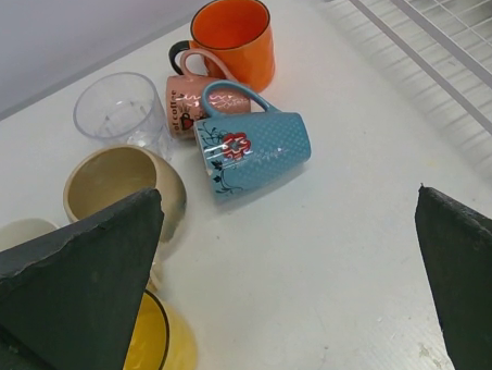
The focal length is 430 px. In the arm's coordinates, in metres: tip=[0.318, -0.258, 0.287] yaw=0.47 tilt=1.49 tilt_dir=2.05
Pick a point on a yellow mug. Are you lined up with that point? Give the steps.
Yellow mug: at (169, 369)
Where the gripper would land if lowered straight down: (312, 344)
Offset right in the image ≈ -0.099 m
Offset up in the image ≈ -0.030 m
Image right, in the arm's axes = (cos(yaw), sin(yaw)) = (cos(0.47), sin(0.47)) = (0.892, 0.453)
Image up, in the arm's axes = (-sin(yaw), cos(yaw)) = (-0.453, 0.892)
Move = offset right · image right + offset up · image up = -0.099 · (0.892, 0.453) + (-0.030) · (-0.453, 0.892) = (-0.075, -0.072) m
Target = tip + move = (0.318, -0.258) + (-0.075, -0.072) = (0.243, -0.330) m
Length of the move = √((-0.075)² + (-0.072)²) = 0.104 m
Lined up (within 0.02 m)? 0.104 ≥ 0.02, so no
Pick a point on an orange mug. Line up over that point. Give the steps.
Orange mug: at (229, 26)
Where the gripper would land if lowered straight down: (312, 344)
Offset right in the image ≈ -0.092 m
Offset up in the image ≈ 0.340 m
Image right, in the arm's axes = (cos(yaw), sin(yaw)) = (cos(0.47), sin(0.47)) = (0.892, 0.453)
Image up, in the arm's axes = (-sin(yaw), cos(yaw)) = (-0.453, 0.892)
Move = offset right · image right + offset up · image up = -0.092 · (0.892, 0.453) + 0.340 · (-0.453, 0.892) = (-0.236, 0.262) m
Target = tip + move = (0.318, -0.258) + (-0.236, 0.262) = (0.082, 0.004) m
Length of the move = √((-0.236)² + 0.262²) = 0.353 m
Already lined up (within 0.02 m)? 0.353 ≥ 0.02, so no
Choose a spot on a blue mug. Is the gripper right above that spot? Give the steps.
Blue mug: at (249, 148)
Where the gripper would land if lowered straight down: (312, 344)
Offset right in the image ≈ -0.053 m
Offset up in the image ≈ 0.151 m
Image right, in the arm's axes = (cos(yaw), sin(yaw)) = (cos(0.47), sin(0.47)) = (0.892, 0.453)
Image up, in the arm's axes = (-sin(yaw), cos(yaw)) = (-0.453, 0.892)
Move = offset right · image right + offset up · image up = -0.053 · (0.892, 0.453) + 0.151 · (-0.453, 0.892) = (-0.116, 0.111) m
Target = tip + move = (0.318, -0.258) + (-0.116, 0.111) = (0.202, -0.147) m
Length of the move = √((-0.116)² + 0.111²) = 0.161 m
Lined up (within 0.02 m)? 0.161 ≥ 0.02, so no
